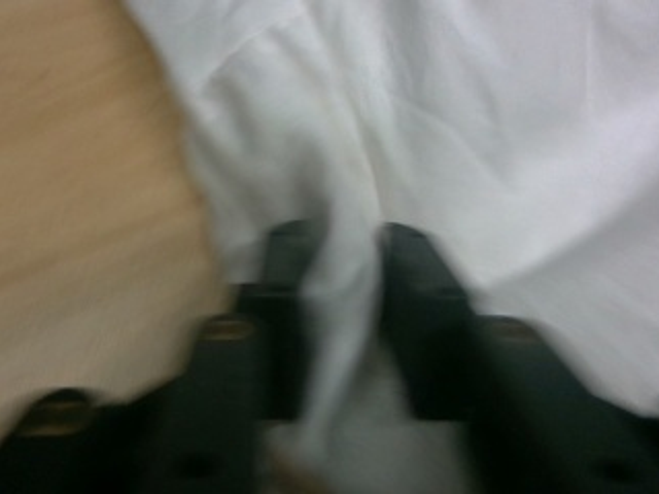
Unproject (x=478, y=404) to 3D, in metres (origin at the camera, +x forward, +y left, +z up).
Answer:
(0.067, -0.022, -0.023)

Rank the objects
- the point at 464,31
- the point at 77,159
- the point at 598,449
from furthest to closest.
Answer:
1. the point at 464,31
2. the point at 77,159
3. the point at 598,449

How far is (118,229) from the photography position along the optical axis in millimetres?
113

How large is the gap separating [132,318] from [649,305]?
4.99 inches

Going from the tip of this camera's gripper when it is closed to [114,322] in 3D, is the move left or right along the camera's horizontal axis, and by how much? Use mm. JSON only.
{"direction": "left", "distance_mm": 54}

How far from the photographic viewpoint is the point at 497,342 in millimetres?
67

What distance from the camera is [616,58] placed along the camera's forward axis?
6.61 inches

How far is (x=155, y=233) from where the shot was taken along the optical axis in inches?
4.25

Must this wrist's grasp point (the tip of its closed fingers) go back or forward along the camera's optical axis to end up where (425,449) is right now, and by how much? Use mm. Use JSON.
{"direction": "back", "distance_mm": 26}

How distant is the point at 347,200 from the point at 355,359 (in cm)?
3.7

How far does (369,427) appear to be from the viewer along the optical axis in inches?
3.42

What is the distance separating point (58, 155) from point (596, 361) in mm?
146

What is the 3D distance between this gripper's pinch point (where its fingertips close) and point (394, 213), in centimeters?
1.8

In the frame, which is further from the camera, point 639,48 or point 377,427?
point 639,48

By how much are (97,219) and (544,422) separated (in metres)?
0.108

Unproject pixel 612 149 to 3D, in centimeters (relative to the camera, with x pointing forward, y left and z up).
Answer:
(14.6, -8.9, 3.1)

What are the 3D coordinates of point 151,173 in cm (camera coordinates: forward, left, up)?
(11.4, 4.7, 1.9)

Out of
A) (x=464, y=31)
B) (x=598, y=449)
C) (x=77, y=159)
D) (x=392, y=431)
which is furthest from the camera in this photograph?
(x=464, y=31)

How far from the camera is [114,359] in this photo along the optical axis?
9.9 centimetres

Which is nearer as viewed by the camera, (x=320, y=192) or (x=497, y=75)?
(x=320, y=192)

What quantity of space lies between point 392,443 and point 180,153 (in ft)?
0.278

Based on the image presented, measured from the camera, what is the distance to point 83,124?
125mm

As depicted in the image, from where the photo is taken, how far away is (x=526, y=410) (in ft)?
0.185

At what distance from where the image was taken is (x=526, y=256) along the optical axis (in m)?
0.118

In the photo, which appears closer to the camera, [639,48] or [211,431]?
[211,431]

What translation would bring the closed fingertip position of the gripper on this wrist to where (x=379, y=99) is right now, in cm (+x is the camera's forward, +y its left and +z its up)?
(2.3, -1.2, 4.6)
